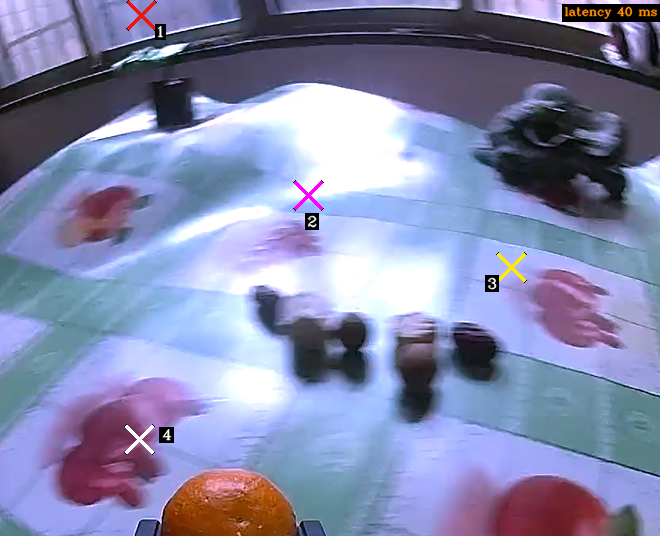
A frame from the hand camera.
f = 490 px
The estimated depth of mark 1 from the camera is 155.5 cm.
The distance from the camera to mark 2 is 46.1 cm.
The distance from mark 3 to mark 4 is 27.5 cm.
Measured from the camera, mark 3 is 34.3 cm away.
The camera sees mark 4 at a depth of 21.3 cm.
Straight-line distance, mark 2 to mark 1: 154.4 cm.
